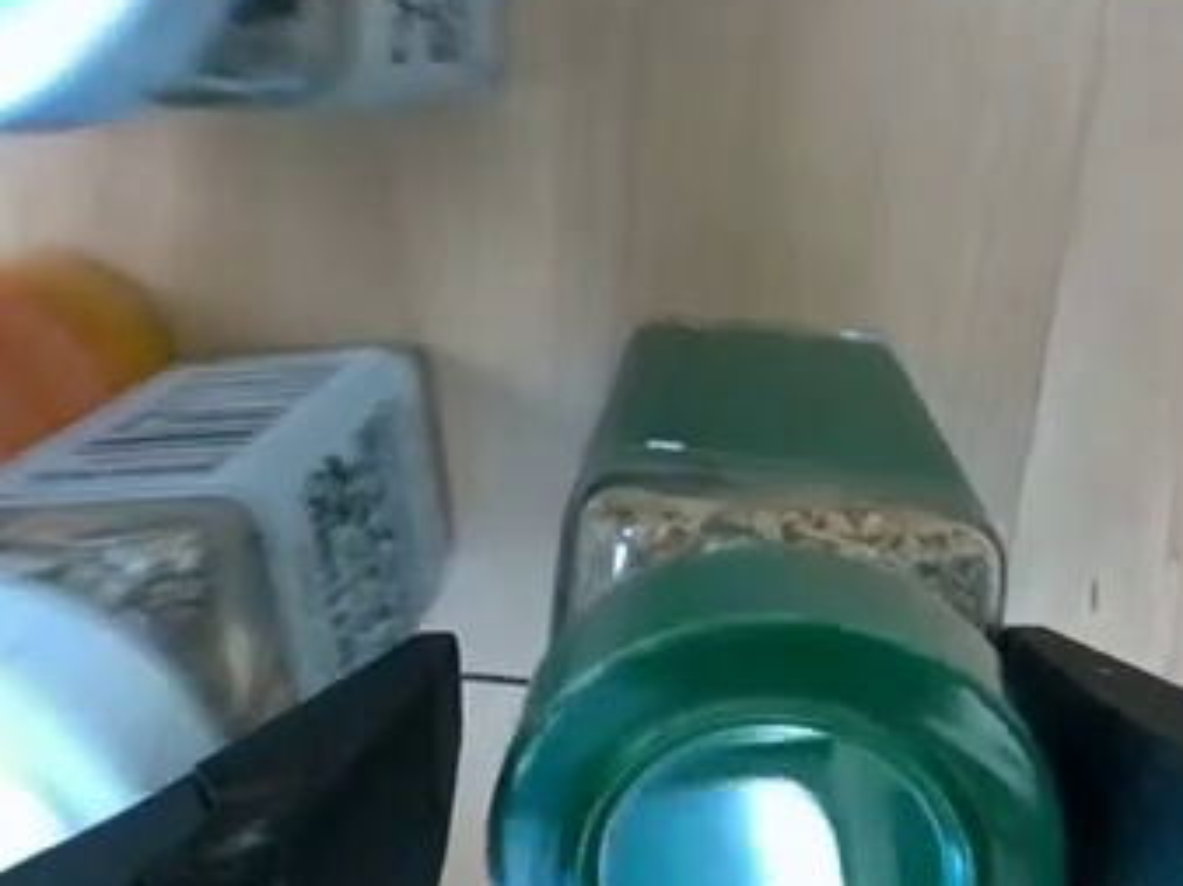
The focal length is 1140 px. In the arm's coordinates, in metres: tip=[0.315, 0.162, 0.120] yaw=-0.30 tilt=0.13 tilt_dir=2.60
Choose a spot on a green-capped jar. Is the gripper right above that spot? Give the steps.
Green-capped jar: pixel (775, 838)
Spot straight below the gripper: (728, 676)
Error right in the image ≈ 0.005 m
Error up in the image ≈ 0.001 m
Image right, in the arm's axes = (cos(yaw), sin(yaw)) = (cos(-0.30), sin(-0.30)) = (0.955, -0.296)
Image up, in the arm's axes = (-sin(yaw), cos(yaw)) = (0.296, 0.955)
Move = error right × image right + error up × image up = 0.005 × (0.955, -0.296) + 0.001 × (0.296, 0.955) = (0.005, -0.001) m
Target = tip + move = (0.315, 0.162) + (0.005, -0.001) = (0.320, 0.161) m
Length of the move = √(0.005² + (-0.001)²) = 0.005 m
Lined up (within 0.02 m)? 0.005 < 0.02, so yes
